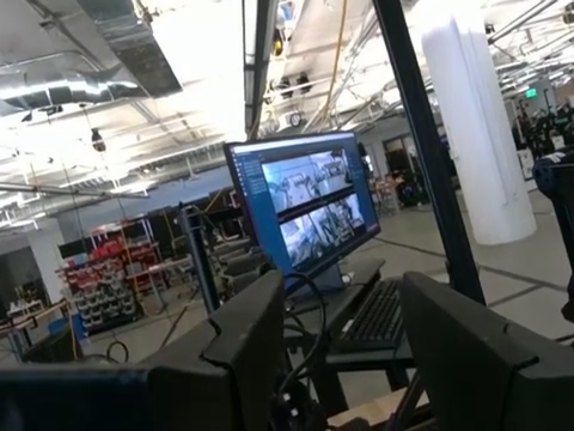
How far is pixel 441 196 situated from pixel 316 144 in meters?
0.67

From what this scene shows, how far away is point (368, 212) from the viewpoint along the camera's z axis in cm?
145.4

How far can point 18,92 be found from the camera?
3.42 metres

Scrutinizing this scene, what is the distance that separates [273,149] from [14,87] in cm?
336.9

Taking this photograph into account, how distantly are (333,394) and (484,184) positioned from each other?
3529mm

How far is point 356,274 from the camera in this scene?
139.3 cm

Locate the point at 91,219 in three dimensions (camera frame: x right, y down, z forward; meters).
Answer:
(-2.680, 0.059, 5.471)

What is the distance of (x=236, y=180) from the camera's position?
37.66 inches

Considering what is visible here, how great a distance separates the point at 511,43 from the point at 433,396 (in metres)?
6.53

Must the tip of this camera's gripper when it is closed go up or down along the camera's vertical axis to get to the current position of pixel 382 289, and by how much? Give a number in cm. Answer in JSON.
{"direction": "down", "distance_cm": 22.3}

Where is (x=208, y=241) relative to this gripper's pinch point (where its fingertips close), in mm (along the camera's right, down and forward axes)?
(-259, 61, 1120)

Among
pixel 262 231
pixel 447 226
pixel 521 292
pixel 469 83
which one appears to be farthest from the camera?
pixel 469 83

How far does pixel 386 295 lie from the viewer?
1198 mm

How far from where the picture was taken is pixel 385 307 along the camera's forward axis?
1.11m

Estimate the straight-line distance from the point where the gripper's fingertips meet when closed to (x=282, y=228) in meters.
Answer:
0.93

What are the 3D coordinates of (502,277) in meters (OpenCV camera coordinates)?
(1.829, 0.522, 3.158)

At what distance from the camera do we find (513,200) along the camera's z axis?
3.81m

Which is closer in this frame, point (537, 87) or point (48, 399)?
point (48, 399)

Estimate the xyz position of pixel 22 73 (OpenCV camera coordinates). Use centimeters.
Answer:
(-223.7, -120.0, 339.6)

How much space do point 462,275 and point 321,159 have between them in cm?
70.6

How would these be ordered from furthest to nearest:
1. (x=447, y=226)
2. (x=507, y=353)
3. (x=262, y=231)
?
(x=262, y=231)
(x=447, y=226)
(x=507, y=353)

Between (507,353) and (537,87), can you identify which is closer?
(507,353)

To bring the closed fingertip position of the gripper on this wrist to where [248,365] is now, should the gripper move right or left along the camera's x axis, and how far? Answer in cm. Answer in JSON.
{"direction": "left", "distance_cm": 2.3}

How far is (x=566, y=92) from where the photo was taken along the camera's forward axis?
16.813ft

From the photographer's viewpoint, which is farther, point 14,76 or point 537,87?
point 537,87

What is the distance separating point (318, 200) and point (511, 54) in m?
5.56

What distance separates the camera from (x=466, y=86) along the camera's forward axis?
12.473 ft
